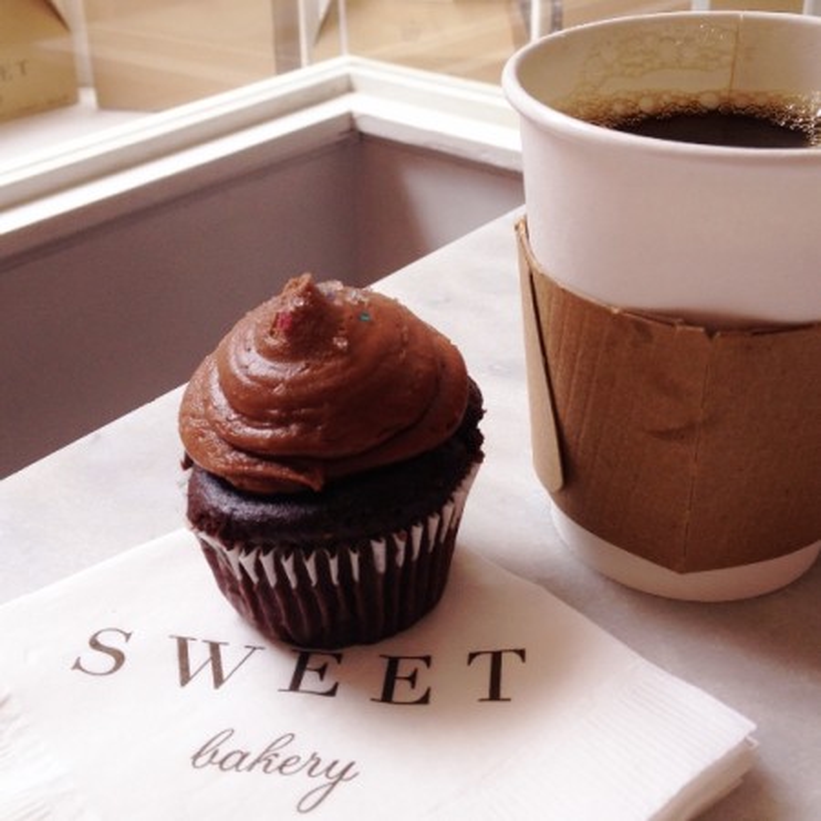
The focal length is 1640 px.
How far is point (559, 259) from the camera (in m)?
0.345
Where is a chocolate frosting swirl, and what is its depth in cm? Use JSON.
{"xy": [322, 391], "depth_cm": 33.0}
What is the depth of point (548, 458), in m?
0.372
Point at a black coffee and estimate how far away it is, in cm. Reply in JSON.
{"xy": [725, 130], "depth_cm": 36.7}
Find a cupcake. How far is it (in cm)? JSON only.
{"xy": [329, 464], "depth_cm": 33.1}
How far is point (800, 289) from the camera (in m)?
0.322
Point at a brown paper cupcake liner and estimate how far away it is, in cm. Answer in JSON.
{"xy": [342, 581], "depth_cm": 34.1}
